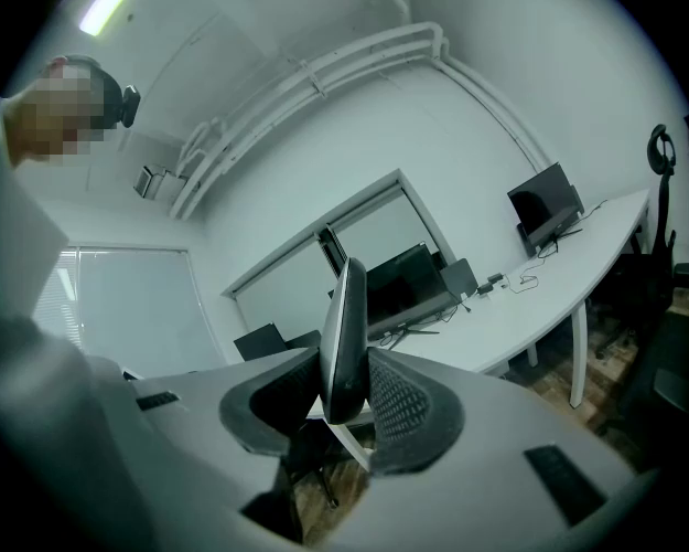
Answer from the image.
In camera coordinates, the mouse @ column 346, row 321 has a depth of 10.4 cm.
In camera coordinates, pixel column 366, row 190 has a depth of 117.6 cm.
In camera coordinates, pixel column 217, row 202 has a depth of 167.4 cm.
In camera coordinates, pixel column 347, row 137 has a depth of 115.5 cm.
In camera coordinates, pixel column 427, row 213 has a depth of 106.5 cm.
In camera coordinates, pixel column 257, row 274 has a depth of 166.0 cm.
